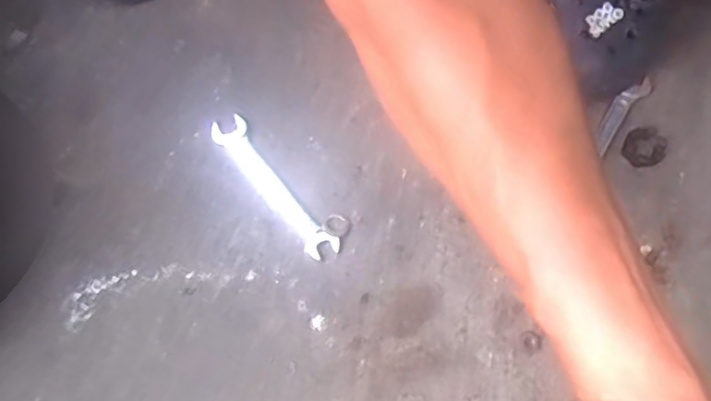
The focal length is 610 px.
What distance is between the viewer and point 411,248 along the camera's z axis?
1.601 feet

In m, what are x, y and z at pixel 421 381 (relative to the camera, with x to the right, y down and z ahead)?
(0.051, 0.139, 0.468)

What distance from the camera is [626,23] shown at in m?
0.462

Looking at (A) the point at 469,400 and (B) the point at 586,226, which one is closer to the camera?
(B) the point at 586,226

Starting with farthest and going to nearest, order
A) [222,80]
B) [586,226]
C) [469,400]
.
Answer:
[222,80], [469,400], [586,226]

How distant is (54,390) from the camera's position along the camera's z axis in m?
0.463

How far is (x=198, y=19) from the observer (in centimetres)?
53.2

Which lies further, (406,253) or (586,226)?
(406,253)

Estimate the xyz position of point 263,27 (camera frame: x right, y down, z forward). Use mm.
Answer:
(-81, -153, 534)

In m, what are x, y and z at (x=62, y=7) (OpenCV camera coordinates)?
(-0.256, -0.168, 0.530)

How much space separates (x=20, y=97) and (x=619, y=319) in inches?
19.95

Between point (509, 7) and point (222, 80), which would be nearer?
point (509, 7)

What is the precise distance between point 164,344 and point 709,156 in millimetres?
465

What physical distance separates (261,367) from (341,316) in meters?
0.072

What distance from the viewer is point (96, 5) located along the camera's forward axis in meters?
0.520

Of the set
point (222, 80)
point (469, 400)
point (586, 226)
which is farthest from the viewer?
point (222, 80)

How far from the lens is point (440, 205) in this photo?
0.496m

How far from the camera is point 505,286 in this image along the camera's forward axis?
482 mm

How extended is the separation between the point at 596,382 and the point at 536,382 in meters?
0.268

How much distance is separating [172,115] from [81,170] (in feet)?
0.285

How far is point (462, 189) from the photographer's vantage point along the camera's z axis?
25.1 cm

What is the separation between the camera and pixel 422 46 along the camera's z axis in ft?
0.782

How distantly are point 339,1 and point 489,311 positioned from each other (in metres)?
0.299
